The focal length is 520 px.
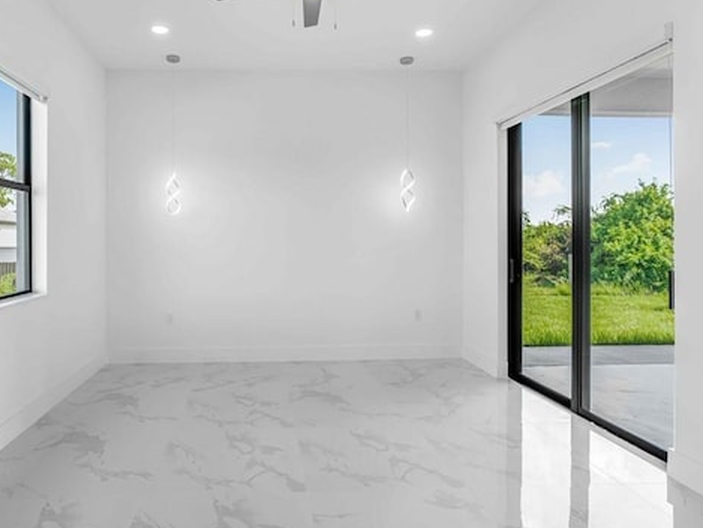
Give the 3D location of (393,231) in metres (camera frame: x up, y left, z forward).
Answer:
(0.33, -0.42, 5.38)

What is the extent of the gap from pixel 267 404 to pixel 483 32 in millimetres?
3463

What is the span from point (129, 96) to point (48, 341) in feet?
8.57

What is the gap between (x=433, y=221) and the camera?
5435mm

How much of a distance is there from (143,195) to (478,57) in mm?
3506

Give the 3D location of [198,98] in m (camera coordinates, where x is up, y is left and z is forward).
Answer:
(1.67, 1.54, 5.05)

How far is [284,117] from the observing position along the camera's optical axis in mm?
5196

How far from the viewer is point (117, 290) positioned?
4976 mm

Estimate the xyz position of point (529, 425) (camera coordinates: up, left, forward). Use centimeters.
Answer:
(-106, -116, 354)

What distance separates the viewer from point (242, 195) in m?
5.15

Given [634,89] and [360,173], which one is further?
[360,173]

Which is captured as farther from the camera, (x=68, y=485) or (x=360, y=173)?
(x=360, y=173)

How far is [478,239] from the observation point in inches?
200

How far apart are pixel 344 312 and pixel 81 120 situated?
3033 millimetres

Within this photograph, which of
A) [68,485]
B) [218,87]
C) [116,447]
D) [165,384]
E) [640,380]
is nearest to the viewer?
[68,485]

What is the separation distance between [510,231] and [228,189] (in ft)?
8.88

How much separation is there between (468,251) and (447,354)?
1.09 metres

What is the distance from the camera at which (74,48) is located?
4.00 metres

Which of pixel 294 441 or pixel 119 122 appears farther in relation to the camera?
pixel 119 122

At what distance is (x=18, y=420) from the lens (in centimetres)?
308

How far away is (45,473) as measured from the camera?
2574 mm

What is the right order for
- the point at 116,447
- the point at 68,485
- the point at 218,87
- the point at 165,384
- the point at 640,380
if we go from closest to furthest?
the point at 68,485 < the point at 116,447 < the point at 640,380 < the point at 165,384 < the point at 218,87

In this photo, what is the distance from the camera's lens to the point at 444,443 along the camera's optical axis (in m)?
3.18
